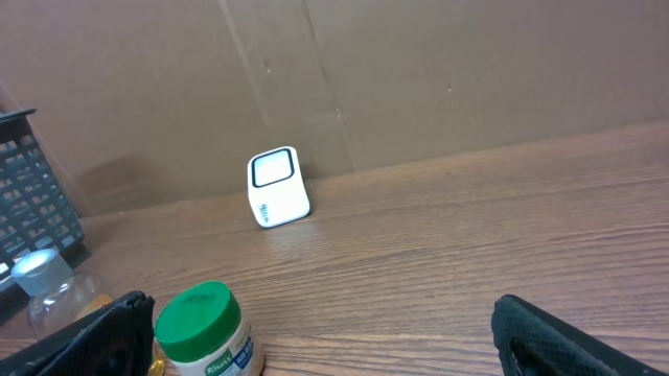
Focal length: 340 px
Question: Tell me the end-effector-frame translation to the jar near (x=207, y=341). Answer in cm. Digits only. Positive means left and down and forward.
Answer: [9.5, 14.2, 11.1]

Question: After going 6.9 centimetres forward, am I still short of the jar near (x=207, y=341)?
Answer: Yes

